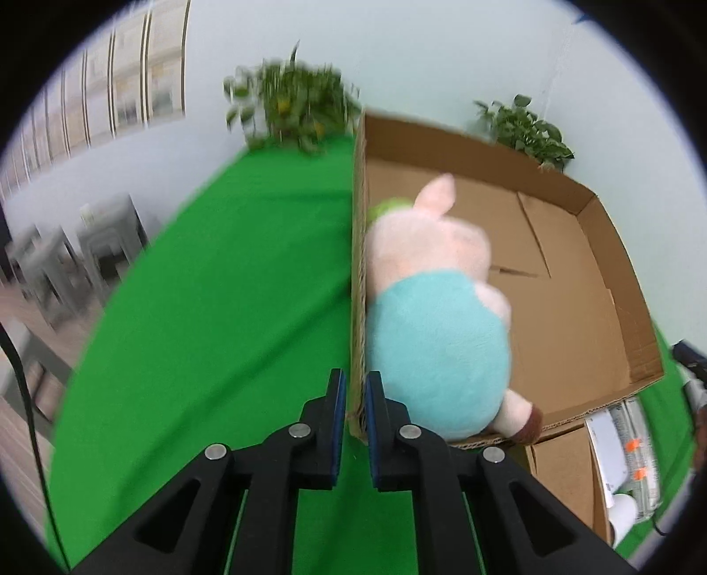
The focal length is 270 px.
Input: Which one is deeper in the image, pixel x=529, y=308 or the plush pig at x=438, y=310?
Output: Pixel x=529, y=308
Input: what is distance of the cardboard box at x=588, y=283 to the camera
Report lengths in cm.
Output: 31.2 cm
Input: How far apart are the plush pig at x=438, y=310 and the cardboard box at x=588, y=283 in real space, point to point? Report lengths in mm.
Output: 370 mm
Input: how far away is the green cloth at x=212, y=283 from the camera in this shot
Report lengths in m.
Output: 0.289 m
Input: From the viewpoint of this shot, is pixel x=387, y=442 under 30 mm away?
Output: Nope
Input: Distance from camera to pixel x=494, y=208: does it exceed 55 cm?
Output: Nope
